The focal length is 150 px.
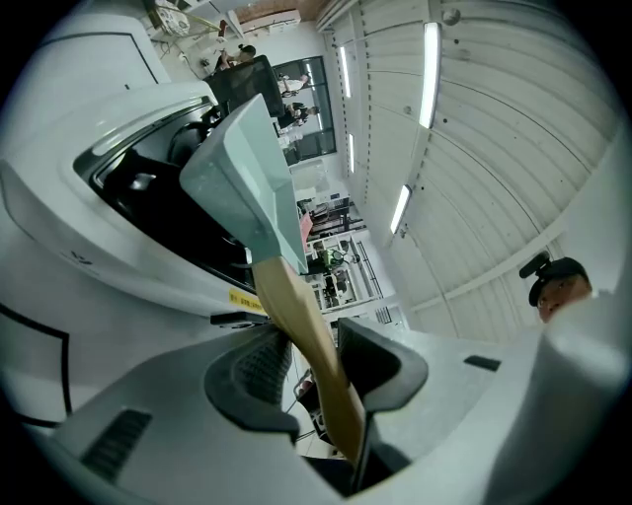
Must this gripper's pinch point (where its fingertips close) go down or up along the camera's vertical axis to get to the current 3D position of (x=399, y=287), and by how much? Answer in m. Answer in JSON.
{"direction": "down", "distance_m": 0.931}

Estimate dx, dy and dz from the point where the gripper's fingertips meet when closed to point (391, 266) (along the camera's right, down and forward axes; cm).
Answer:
(211.7, 39.5, 377.8)

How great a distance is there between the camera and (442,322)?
2.164m

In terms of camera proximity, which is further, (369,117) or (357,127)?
(357,127)

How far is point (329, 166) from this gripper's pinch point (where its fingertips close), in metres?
5.238

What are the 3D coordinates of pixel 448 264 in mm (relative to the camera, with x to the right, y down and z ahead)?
(2201, 232, 1975)

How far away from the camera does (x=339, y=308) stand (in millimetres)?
3505

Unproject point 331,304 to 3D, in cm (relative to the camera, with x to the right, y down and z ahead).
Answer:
(39.9, 134.6, 360.4)

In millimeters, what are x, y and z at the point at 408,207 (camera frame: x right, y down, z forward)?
(1910, -891, 2717)

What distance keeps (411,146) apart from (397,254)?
8.537 ft

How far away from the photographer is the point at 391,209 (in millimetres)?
3414

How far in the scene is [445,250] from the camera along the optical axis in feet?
6.520

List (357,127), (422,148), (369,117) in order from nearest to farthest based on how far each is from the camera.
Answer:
(422,148) < (369,117) < (357,127)

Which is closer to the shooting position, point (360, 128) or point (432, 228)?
point (432, 228)

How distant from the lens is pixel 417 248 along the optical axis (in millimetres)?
2714

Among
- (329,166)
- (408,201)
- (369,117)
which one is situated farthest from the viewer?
(329,166)

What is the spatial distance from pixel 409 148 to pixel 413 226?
59.53 inches

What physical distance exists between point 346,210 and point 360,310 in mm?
3070

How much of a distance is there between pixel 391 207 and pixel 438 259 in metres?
1.738

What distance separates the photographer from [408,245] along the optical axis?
303.4 centimetres

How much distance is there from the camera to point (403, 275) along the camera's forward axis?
11.777 feet

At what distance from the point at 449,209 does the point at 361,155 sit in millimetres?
3020

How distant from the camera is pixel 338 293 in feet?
11.605

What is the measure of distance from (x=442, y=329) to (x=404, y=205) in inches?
98.78

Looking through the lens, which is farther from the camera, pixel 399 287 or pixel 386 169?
pixel 399 287

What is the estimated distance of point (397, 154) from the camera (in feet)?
7.960
